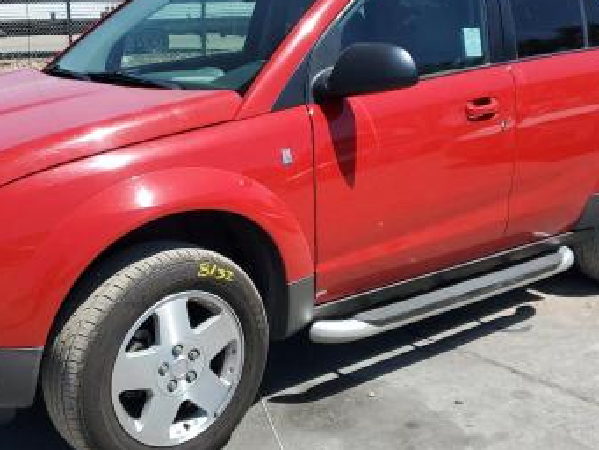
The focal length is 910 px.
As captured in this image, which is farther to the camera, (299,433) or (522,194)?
(522,194)

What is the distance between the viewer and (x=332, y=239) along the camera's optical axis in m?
3.38

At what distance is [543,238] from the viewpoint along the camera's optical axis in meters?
4.37

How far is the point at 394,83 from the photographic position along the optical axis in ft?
10.5

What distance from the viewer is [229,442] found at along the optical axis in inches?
131

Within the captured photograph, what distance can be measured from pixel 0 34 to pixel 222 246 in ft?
53.2

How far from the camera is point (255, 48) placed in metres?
3.41

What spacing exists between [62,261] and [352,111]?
123 centimetres

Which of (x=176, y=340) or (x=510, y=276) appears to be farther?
(x=510, y=276)

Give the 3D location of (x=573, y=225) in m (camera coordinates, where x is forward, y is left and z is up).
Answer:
(4.52, -1.33, 0.00)

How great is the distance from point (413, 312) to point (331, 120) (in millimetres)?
854

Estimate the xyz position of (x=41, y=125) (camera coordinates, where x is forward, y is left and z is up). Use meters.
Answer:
(2.87, 0.83, 0.32)

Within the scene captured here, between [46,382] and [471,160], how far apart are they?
193cm

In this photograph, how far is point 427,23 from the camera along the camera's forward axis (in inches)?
147

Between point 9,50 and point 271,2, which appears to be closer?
point 271,2

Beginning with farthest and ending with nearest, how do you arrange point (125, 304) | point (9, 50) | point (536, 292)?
1. point (9, 50)
2. point (536, 292)
3. point (125, 304)

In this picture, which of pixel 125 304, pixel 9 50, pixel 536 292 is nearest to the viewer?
pixel 125 304

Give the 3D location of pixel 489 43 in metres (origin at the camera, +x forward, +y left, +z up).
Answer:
(3.91, -0.80, 0.77)

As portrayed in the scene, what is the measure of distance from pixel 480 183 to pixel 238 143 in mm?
1244

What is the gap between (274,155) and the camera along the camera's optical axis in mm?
3131

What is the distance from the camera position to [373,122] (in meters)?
3.38

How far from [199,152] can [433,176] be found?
108 cm

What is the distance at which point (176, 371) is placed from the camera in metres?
2.99
